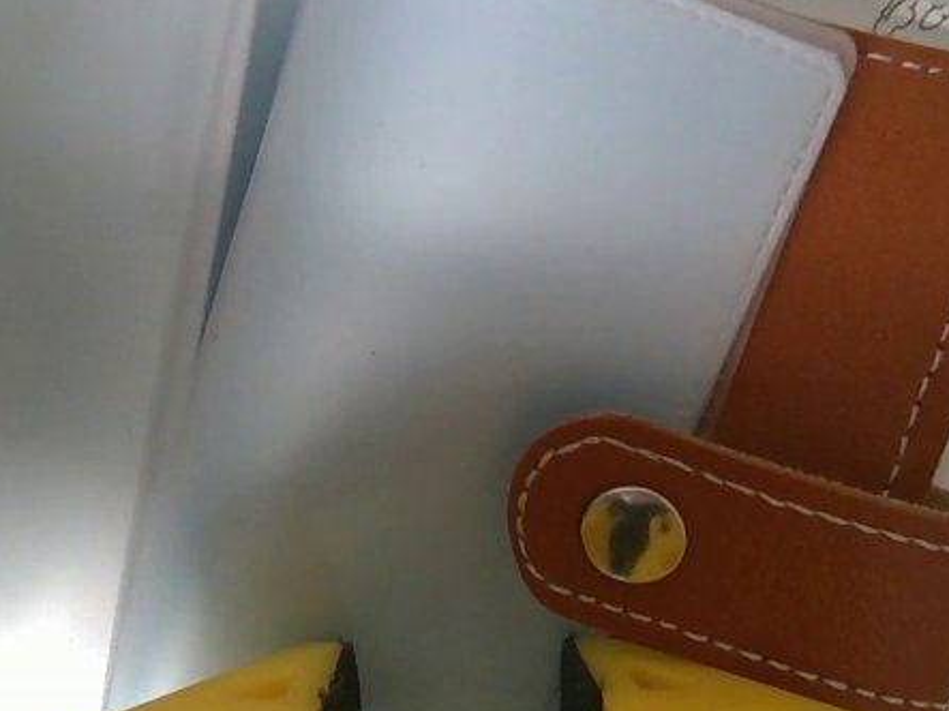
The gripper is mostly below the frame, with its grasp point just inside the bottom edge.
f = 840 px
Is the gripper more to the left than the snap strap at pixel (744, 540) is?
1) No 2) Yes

2

